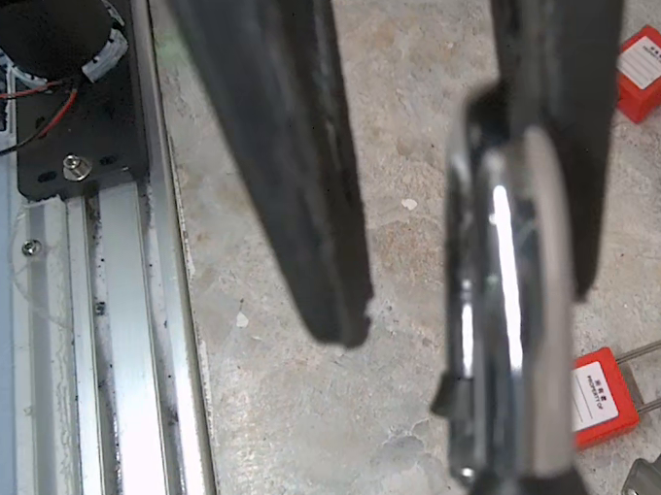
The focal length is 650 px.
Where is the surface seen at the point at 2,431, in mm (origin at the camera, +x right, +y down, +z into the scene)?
(-157, 89, 384)

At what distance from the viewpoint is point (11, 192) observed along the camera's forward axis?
0.455 metres

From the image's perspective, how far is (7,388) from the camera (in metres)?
0.394

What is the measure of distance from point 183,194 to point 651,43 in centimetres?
29.4

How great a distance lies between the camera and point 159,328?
39.5cm

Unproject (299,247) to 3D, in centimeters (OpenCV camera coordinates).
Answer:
(-0.2, 0.0, 6.4)

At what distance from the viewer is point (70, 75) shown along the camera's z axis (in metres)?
0.466

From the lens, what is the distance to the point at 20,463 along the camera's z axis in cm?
37.3

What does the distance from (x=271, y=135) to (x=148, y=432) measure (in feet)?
1.088

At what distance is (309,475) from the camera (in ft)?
1.096

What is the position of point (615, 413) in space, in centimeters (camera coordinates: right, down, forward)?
(13.4, 7.4, 28.4)

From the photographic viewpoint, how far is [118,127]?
1.472 ft

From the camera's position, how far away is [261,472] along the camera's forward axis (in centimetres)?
34.2

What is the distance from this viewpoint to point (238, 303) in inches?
15.27

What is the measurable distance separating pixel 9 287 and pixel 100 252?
0.154 feet

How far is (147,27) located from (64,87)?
6.8cm

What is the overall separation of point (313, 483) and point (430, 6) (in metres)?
0.298

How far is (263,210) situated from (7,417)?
367mm
